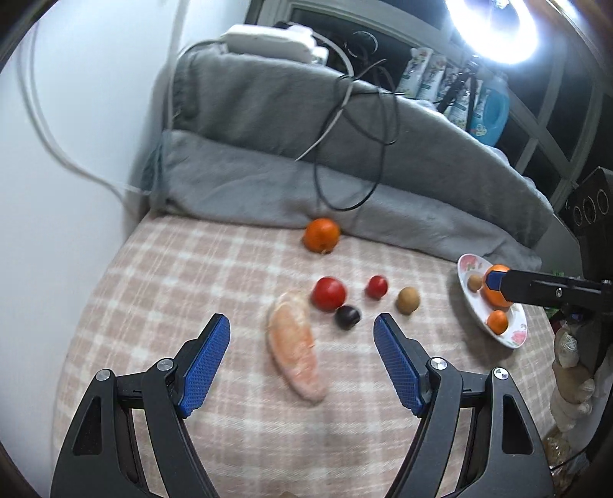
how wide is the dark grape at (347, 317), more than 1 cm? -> Yes
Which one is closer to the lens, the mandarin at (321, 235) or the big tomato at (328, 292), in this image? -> The big tomato
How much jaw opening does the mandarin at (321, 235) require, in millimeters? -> Approx. 41 mm
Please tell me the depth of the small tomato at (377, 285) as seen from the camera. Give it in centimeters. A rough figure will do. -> Approx. 25 cm
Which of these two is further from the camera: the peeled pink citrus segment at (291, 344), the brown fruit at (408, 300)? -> The brown fruit
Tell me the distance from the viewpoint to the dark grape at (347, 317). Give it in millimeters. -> Approx. 214 mm
